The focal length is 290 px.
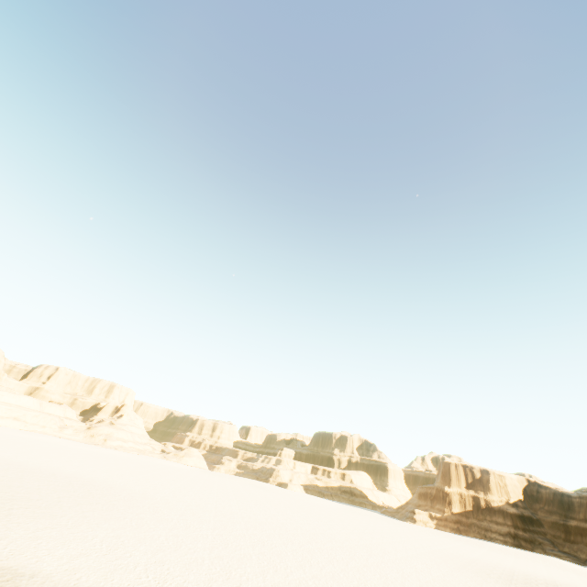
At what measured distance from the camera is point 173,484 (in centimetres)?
4041

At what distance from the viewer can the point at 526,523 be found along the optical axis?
208 ft

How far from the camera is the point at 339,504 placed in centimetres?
7350

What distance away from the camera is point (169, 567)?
12516mm

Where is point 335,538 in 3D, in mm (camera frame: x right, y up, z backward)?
(4001, -23524, -28141)

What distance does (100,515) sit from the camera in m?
17.8

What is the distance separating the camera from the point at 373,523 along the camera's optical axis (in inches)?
2037

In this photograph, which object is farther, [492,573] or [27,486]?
[492,573]

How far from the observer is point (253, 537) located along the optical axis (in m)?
21.3

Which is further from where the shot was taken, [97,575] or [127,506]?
[127,506]

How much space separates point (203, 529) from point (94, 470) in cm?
2573

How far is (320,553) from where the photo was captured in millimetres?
21062

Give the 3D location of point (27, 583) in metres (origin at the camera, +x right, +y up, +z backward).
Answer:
(-8.04, -8.79, -8.88)

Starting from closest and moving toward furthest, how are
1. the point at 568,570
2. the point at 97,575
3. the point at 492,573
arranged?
the point at 97,575
the point at 492,573
the point at 568,570

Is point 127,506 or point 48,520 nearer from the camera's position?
point 48,520

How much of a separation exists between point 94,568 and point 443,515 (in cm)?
8124

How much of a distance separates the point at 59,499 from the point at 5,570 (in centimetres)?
1258

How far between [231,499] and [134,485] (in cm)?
1339

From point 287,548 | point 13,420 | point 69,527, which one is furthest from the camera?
point 13,420

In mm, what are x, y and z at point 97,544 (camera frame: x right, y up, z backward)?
(-8799, -11271, -13188)

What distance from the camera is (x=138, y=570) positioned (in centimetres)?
1148

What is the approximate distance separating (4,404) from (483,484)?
122198 millimetres

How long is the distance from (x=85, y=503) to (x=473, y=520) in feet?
262
